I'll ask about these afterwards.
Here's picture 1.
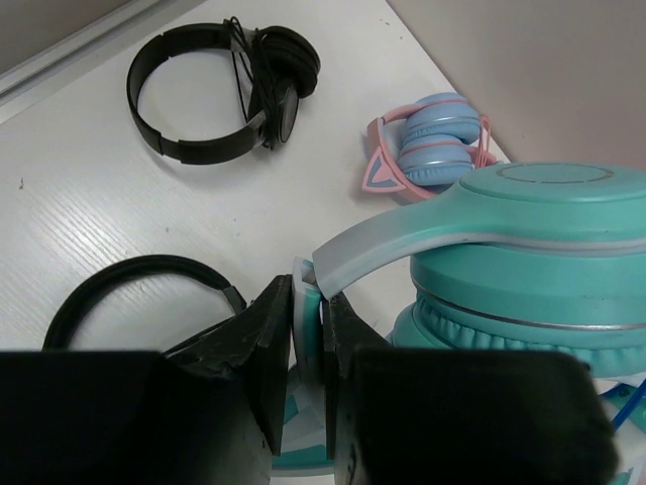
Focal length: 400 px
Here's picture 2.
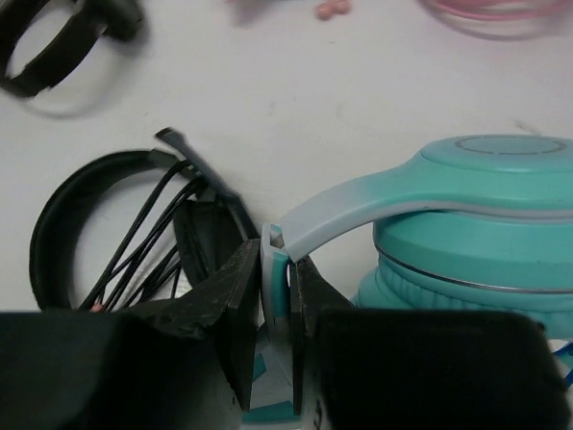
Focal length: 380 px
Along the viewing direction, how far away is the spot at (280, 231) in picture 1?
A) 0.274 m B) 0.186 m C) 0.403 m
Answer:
C)
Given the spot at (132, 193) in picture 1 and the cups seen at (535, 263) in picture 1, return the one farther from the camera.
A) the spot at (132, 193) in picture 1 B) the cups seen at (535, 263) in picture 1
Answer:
A)
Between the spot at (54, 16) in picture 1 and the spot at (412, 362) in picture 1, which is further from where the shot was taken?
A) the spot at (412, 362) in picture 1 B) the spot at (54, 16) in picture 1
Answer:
B)
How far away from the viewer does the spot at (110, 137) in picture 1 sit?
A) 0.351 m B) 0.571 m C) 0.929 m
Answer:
A)
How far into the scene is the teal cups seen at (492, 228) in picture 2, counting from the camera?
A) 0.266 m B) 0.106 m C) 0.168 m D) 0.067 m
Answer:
B)
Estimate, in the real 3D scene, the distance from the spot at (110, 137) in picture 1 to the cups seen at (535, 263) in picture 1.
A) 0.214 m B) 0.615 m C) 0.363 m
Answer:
C)
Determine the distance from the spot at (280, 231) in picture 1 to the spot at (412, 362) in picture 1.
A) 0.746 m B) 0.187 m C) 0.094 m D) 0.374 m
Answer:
D)
